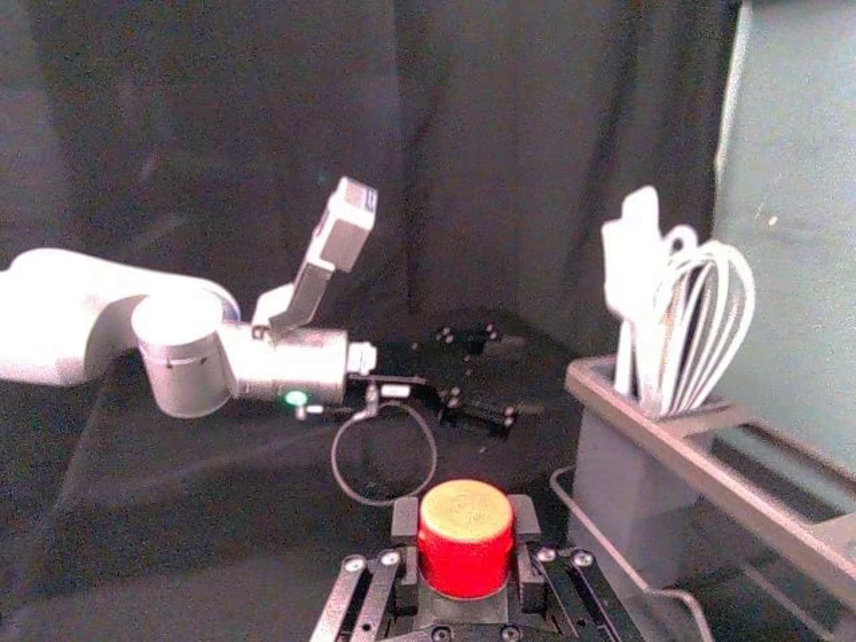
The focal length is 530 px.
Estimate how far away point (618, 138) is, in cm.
83.9
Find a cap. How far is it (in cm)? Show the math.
Position in the image: (467, 546)
Endpoints: (466, 479), (466, 599)
Size in the image = 599 - 479 = 120 px
Physical size ~ 2.9 cm
Depth = focal length * physical size / size in the image = 530 * 2.9 / 120 = 12.8 cm
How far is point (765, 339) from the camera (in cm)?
80.5
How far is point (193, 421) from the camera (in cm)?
53.1
